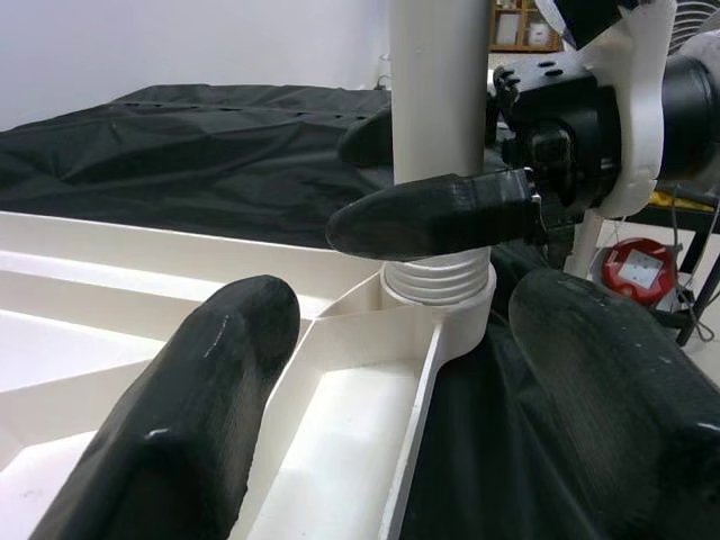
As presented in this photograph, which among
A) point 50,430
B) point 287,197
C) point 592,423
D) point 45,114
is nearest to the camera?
point 592,423

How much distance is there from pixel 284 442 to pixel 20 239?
228 millimetres

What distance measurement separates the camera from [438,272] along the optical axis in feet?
0.650

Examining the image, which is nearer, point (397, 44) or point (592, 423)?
point (592, 423)

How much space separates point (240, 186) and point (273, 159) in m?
0.064

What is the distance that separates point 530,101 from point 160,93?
0.620 meters

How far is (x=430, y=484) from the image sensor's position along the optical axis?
0.173 meters

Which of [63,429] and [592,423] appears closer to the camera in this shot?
[592,423]

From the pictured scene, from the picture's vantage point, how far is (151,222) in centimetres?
33.3

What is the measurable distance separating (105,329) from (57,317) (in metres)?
0.032

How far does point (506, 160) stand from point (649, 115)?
5.3 centimetres

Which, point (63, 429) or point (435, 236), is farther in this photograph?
point (63, 429)

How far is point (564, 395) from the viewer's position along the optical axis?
0.078 m

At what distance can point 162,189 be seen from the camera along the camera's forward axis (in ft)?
1.177

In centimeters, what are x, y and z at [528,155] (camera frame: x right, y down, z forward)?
(6.0, -4.1, 16.7)

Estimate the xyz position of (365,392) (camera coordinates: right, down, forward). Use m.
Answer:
(0.000, 0.055, 0.205)

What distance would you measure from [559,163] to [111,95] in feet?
2.036

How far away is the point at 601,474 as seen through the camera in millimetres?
67

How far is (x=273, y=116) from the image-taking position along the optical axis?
19.79 inches

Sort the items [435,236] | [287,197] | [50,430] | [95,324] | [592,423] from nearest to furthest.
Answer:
[592,423] < [435,236] < [50,430] < [95,324] < [287,197]

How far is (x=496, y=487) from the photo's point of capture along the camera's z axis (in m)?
0.170

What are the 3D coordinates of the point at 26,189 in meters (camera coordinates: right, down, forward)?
(-0.277, -0.065, 0.370)

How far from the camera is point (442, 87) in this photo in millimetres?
164
